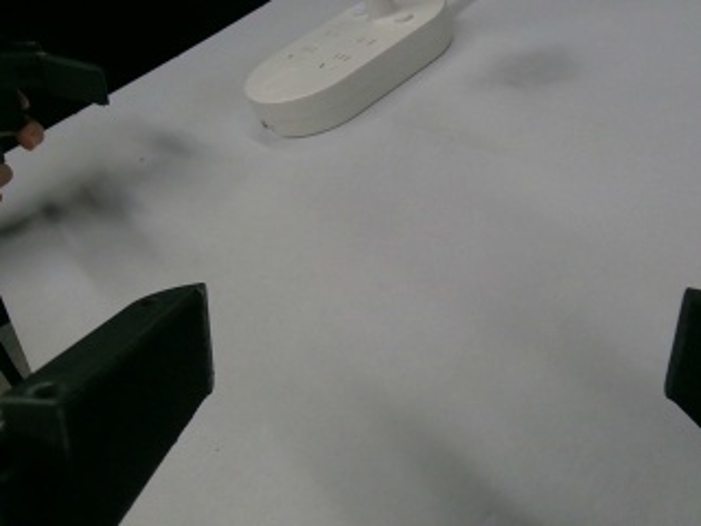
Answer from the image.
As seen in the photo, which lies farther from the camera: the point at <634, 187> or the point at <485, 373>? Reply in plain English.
The more distant is the point at <634, 187>.
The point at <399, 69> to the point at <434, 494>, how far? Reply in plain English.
I'd say 0.289 meters.
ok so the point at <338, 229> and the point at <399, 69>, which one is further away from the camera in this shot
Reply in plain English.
My answer is the point at <399, 69>.
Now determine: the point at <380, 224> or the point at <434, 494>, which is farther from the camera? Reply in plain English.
Probably the point at <380, 224>.
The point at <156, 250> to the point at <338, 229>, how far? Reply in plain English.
That's roughly 0.124 meters.
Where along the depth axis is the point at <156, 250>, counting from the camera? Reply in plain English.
Roughly 0.313 meters from the viewpoint.
